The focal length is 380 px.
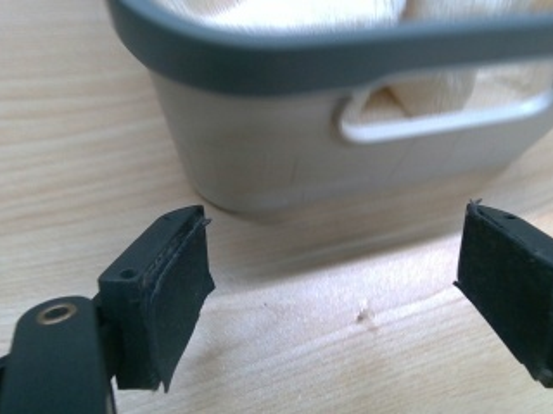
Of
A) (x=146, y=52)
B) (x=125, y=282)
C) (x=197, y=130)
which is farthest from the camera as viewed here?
(x=197, y=130)

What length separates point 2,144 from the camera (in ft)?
0.54

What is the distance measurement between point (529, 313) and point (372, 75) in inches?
2.44

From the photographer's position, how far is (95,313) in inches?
2.58

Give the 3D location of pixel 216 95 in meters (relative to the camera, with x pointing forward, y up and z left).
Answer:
(0.088, 0.026, 0.014)

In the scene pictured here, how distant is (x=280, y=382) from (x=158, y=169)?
0.10 metres

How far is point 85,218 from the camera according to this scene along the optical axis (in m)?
0.15

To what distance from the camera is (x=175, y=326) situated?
0.261 ft

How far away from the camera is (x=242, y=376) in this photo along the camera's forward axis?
0.413ft

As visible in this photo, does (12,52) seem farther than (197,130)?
Yes

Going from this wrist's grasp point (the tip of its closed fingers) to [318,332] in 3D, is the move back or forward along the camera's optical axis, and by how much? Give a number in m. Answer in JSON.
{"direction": "forward", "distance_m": 0.023}

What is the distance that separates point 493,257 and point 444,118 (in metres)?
0.06

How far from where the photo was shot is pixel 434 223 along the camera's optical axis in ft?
0.53

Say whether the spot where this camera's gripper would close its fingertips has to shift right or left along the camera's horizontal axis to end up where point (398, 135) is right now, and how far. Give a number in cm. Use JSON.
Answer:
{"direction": "right", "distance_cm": 2.3}

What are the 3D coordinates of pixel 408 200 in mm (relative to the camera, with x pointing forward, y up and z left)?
(166, 3, -60)

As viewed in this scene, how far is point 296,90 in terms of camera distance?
0.09m

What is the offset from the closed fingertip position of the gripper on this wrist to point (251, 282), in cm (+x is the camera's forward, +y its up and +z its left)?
(3.0, -2.2, 2.5)

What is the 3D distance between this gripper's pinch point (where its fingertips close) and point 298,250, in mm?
40

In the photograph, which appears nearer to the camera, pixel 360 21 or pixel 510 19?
pixel 510 19

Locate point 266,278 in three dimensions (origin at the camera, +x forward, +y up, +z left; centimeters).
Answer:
(14.3, -2.7, 0.3)

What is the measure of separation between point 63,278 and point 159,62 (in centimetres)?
9.3

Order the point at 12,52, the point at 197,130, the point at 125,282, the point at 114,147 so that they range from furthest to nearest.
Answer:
the point at 12,52 → the point at 114,147 → the point at 197,130 → the point at 125,282

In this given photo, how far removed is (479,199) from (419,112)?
54mm

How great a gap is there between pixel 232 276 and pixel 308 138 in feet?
0.20

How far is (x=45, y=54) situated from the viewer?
0.634ft

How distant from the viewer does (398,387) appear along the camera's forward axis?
12.7cm

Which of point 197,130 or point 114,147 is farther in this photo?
point 114,147
